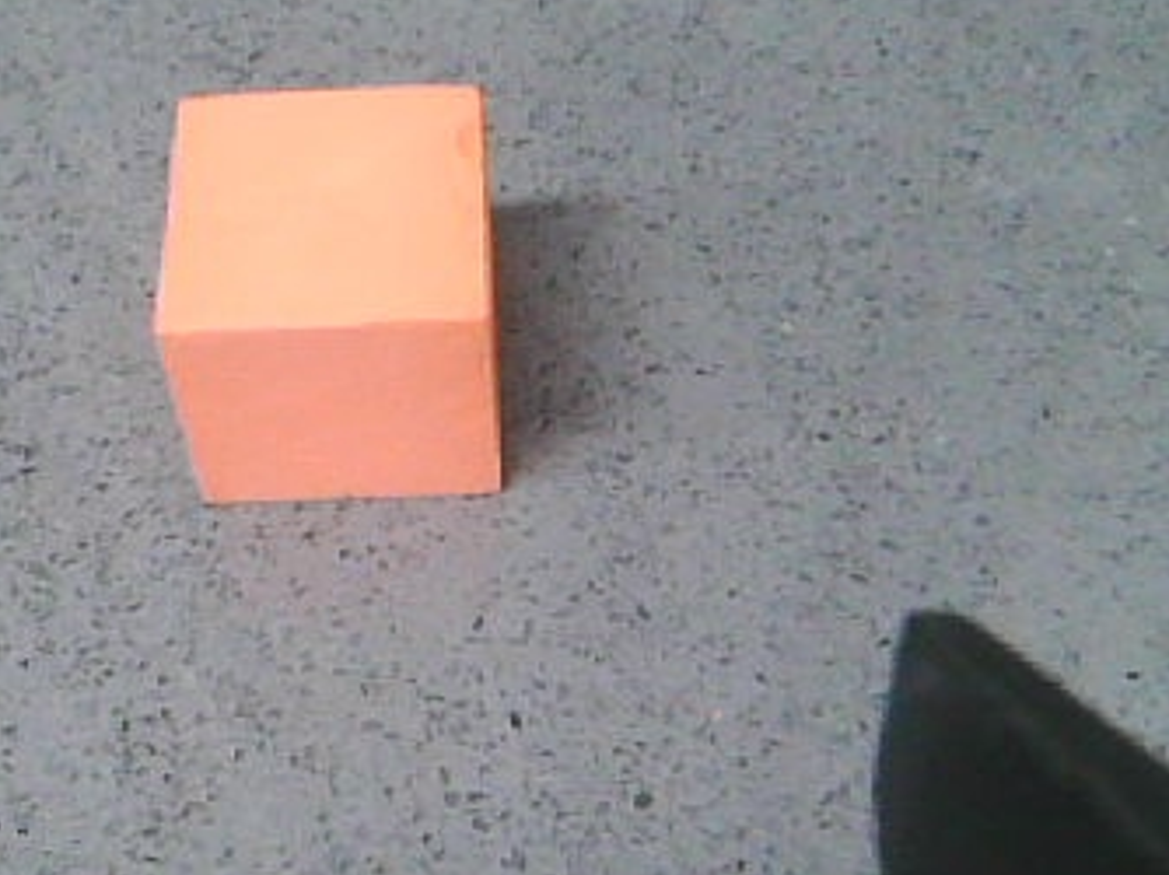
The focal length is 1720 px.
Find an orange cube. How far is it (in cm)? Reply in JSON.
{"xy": [323, 299], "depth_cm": 30.7}
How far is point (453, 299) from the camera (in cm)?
30.5
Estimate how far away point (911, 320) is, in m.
0.369
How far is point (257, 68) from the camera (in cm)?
43.2
